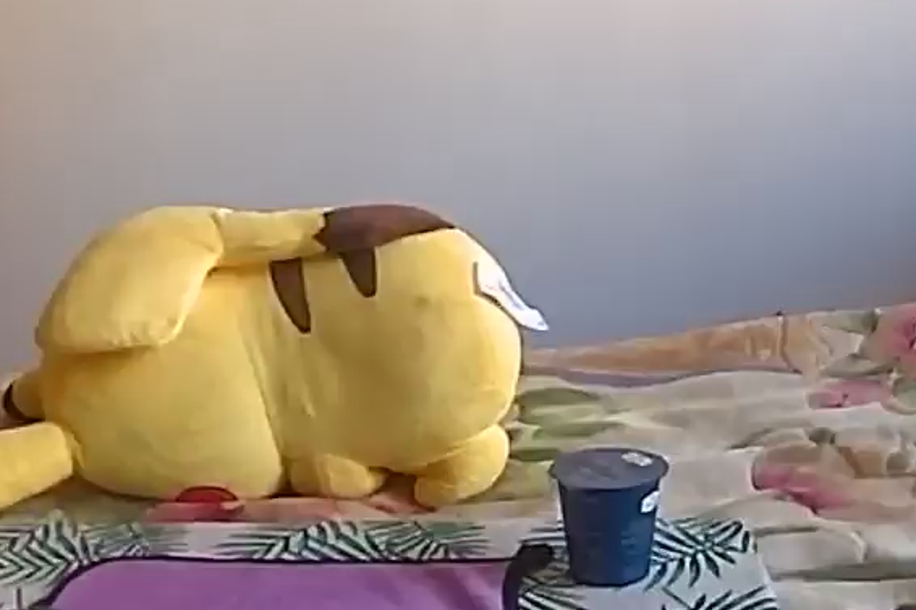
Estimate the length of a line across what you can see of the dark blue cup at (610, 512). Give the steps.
Physical span: about 7.9 cm
Edges: (610, 449), (610, 586)
Span in pixels = 586 - 449 = 137 px
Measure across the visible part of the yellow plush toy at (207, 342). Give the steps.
Physical span: about 21.1 cm
Edges: (203, 210), (212, 488)
Span in pixels = sqrt((212 - 203)^2 + (488 - 210)^2) = 278 px
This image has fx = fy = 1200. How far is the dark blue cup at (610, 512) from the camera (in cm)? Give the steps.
Depth = focal length * physical span / span in pixels = 1200 * 7.9 / 137 = 69.2 cm
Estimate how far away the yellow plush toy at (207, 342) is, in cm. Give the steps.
Depth = focal length * physical span / span in pixels = 1200 * 21.1 / 278 = 91.1 cm
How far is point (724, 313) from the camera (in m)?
1.856
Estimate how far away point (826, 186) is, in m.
1.788
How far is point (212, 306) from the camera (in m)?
0.882
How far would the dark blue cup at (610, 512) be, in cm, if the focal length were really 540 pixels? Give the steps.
Depth = focal length * physical span / span in pixels = 540 * 7.9 / 137 = 31.1 cm
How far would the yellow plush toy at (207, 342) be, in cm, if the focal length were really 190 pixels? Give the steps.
Depth = focal length * physical span / span in pixels = 190 * 21.1 / 278 = 14.4 cm
